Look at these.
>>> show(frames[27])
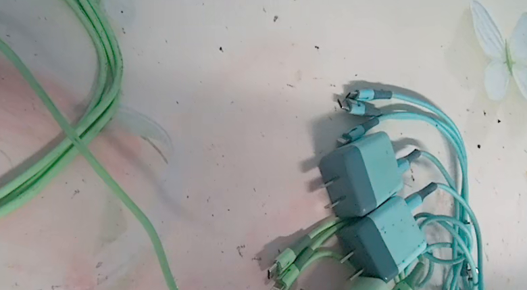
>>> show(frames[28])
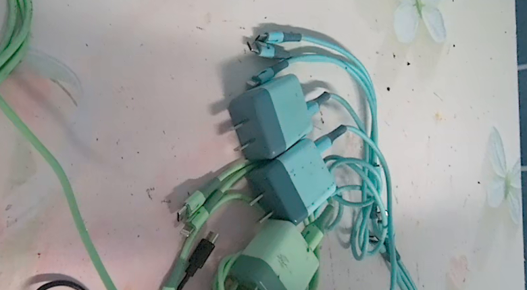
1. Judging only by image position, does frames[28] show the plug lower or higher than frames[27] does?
Higher.
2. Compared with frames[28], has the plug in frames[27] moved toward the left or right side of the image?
Right.
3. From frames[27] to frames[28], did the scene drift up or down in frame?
Up.
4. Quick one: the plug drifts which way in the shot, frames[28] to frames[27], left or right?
Right.
